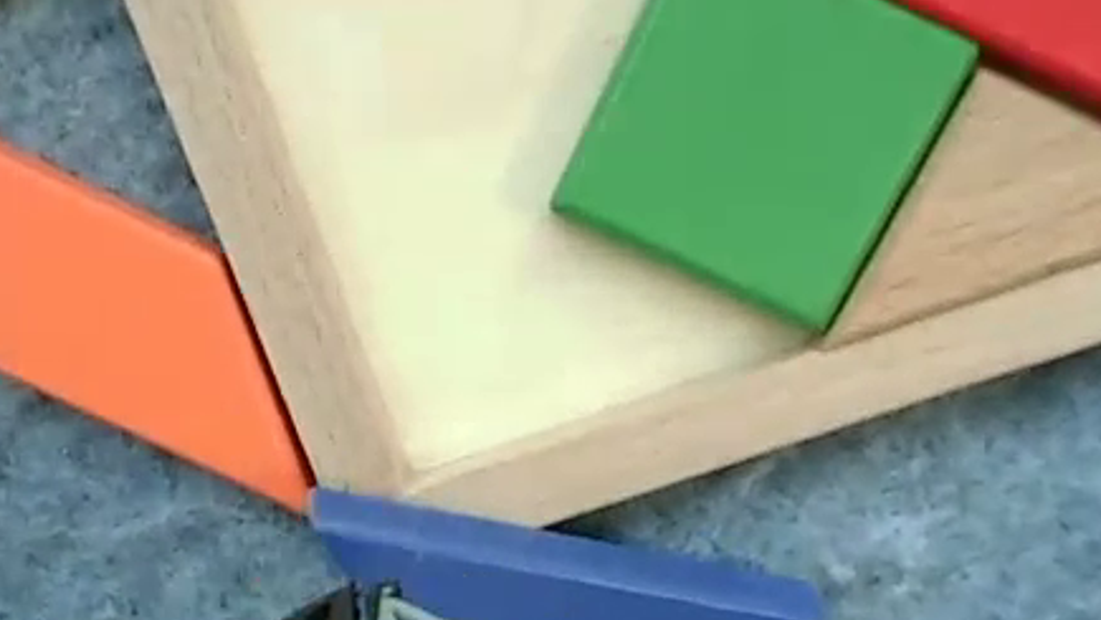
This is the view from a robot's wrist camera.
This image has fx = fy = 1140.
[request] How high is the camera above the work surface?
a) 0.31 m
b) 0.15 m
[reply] b
